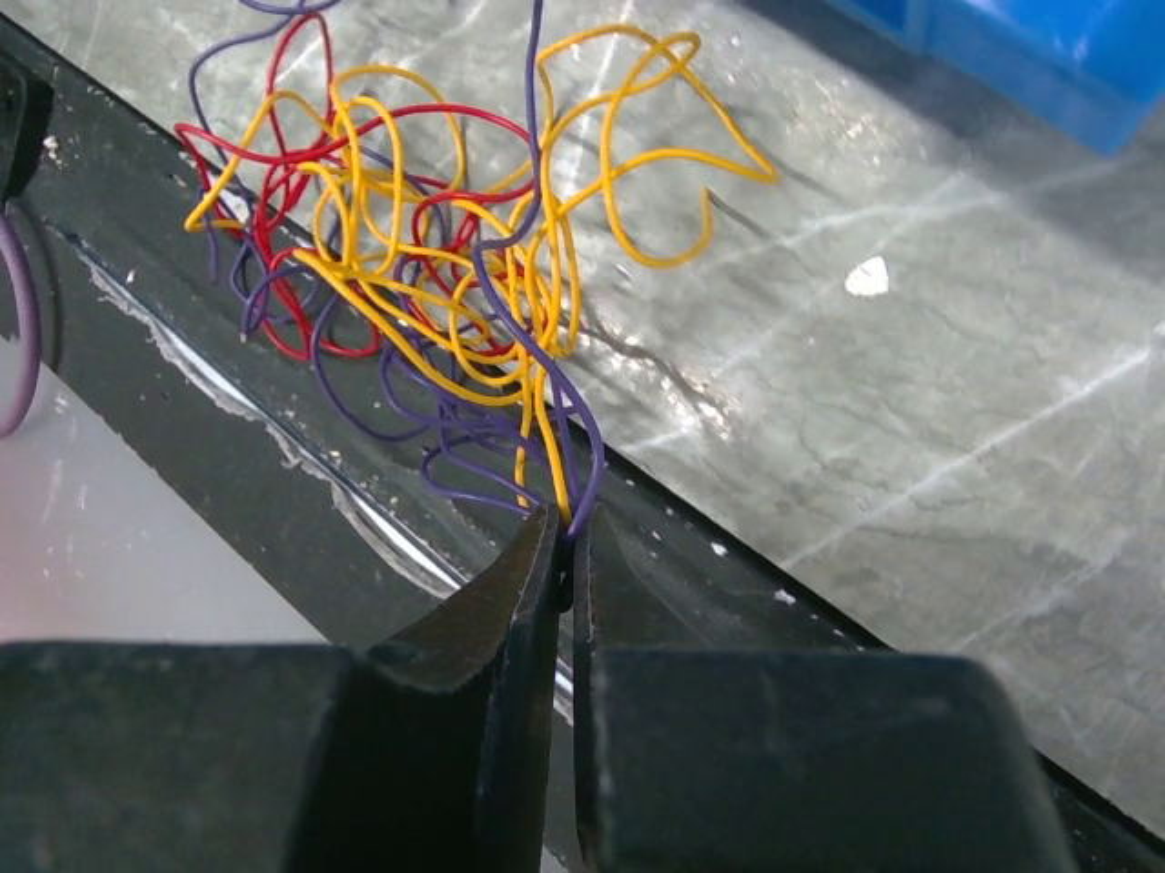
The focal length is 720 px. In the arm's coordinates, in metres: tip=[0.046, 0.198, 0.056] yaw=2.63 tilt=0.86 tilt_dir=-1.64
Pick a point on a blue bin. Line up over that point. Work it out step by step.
Blue bin: pixel (1082, 62)
Going straight down, the gripper lands at: (665, 479)
Offset right in the picture ≈ 0.085 m
Offset up in the picture ≈ 0.078 m
Picture right, in the arm's axes = (cos(yaw), sin(yaw)) = (cos(2.63), sin(2.63)) = (-0.872, 0.490)
Picture up, in the arm's axes = (-sin(yaw), cos(yaw)) = (-0.490, -0.872)
Move = offset right × picture right + offset up × picture up = 0.085 × (-0.872, 0.490) + 0.078 × (-0.490, -0.872) = (-0.112, -0.026) m
Target = tip + move = (0.046, 0.198) + (-0.112, -0.026) = (-0.066, 0.172) m
Length of the move = √((-0.112)² + (-0.026)²) = 0.115 m
Lined up before moving (within 0.02 m)? 0.115 ≥ 0.02, so no
